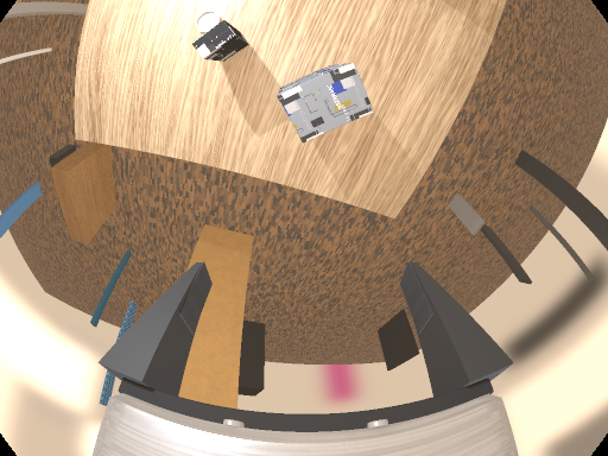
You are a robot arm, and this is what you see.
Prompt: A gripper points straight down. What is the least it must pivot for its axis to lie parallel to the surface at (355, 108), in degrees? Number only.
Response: 90

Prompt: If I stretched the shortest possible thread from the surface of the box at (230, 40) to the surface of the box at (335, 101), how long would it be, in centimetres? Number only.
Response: 13.1

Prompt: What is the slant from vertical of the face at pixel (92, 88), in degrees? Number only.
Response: 90

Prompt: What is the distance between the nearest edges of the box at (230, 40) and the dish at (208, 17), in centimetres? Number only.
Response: 4.3

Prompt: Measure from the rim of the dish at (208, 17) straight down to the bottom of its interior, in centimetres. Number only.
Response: 1.0

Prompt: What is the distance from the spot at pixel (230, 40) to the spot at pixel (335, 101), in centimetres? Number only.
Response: 21.5

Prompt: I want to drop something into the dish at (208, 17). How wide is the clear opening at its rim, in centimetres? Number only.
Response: 5.0

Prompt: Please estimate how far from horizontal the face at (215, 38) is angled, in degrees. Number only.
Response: 1

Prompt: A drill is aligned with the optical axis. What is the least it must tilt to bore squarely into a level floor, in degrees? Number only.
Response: 39

